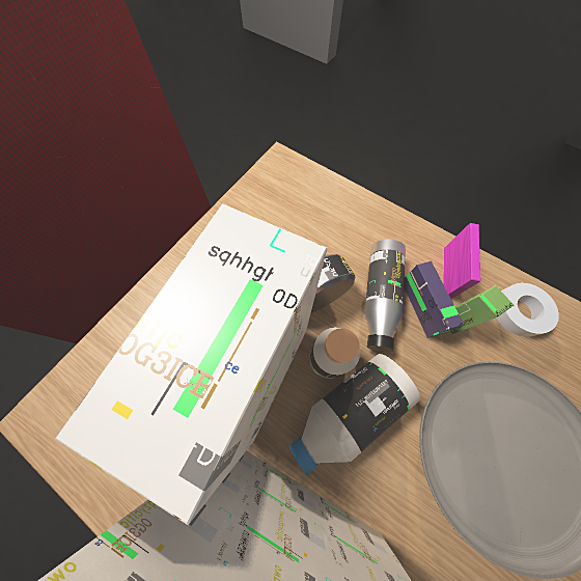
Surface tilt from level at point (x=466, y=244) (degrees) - 88 degrees
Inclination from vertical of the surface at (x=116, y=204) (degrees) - 0 degrees
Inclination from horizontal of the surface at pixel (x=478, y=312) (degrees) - 90 degrees
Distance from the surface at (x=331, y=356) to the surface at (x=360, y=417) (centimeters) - 7cm
